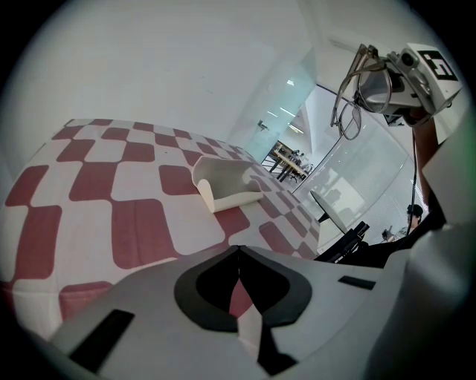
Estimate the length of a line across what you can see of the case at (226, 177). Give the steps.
Actual size ≈ 10.1 cm
Endpoints: (221, 158), (234, 207)
Size in pixels = √((234 − 221)² + (207 − 158)²) = 51 px
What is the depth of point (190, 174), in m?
0.22
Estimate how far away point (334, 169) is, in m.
1.70
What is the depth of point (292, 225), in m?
0.29
